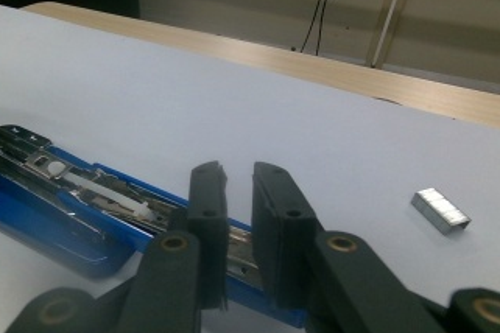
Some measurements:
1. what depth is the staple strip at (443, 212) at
168 millimetres, roughly.
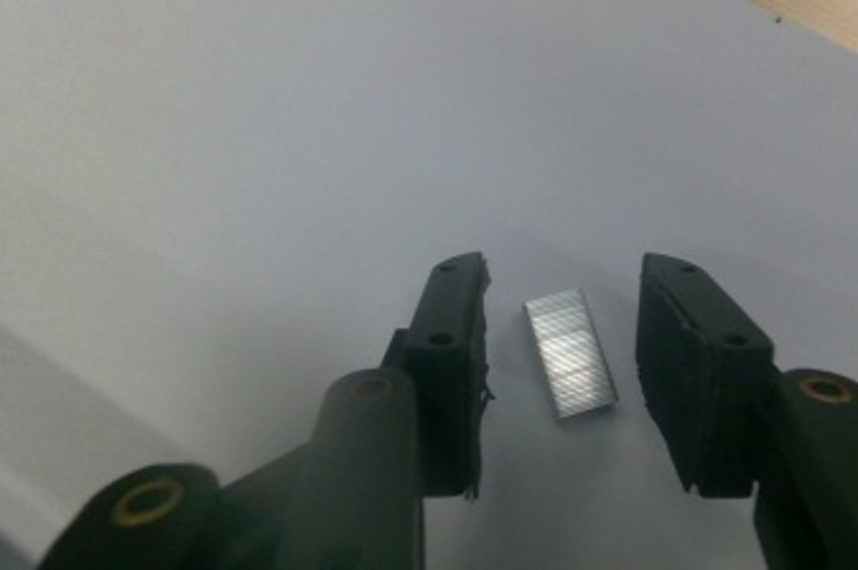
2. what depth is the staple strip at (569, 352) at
110 millimetres, roughly.
